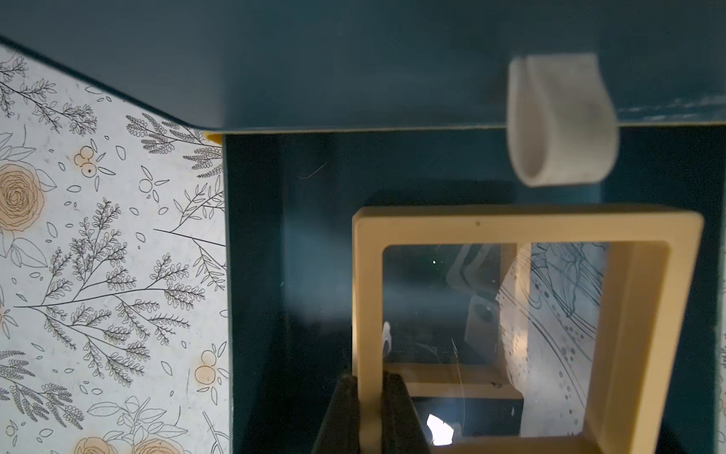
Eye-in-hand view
lens-to-spot at (617, 259) distance: 100mm.
the spot at (149, 130) or the spot at (645, 209) farther away: The spot at (149, 130).
d(the spot at (164, 393), the spot at (68, 93)): 181mm.
